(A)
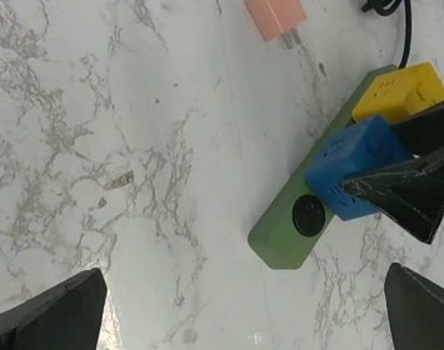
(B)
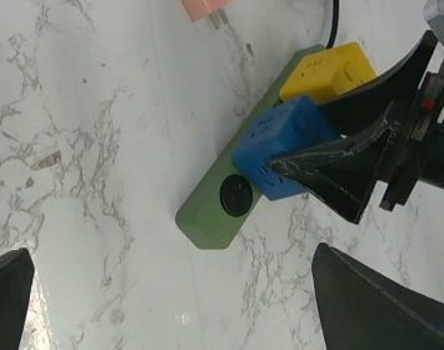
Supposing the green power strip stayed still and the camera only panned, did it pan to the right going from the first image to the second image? yes
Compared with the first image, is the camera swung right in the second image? yes
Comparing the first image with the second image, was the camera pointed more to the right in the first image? no
